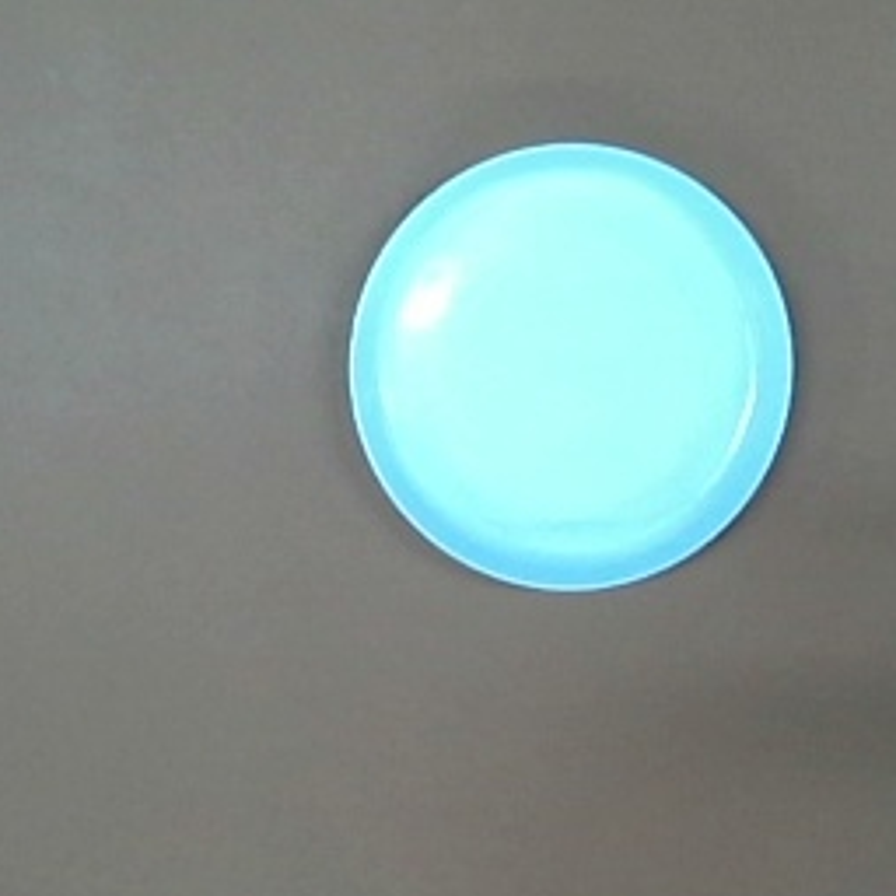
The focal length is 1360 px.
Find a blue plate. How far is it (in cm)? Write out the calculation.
Position in the image: (572, 344)
Edge pixels: (572, 145), (572, 589)
Span in the image = 589 - 145 = 444 px
Physical span ~ 18.6 cm
Distance from the camera = focal length * physical span / span in the image = 1360 * 18.6 / 444 = 57.0 cm
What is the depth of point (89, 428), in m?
0.593
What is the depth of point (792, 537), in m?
0.596
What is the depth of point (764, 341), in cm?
57.1
